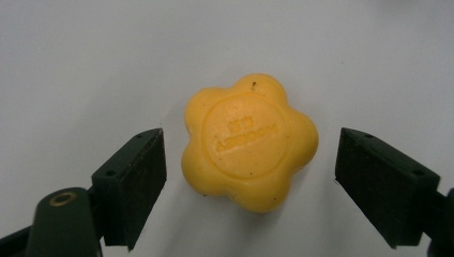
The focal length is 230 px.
Question: what is distance of the yellow soap seen at x=253, y=144 to the camera
Measure in mm. Number only.
Answer: 99

Question: How wide must the gripper open to fit around the yellow soap seen at x=253, y=144? Measure in mm. Number only.
Answer: 56

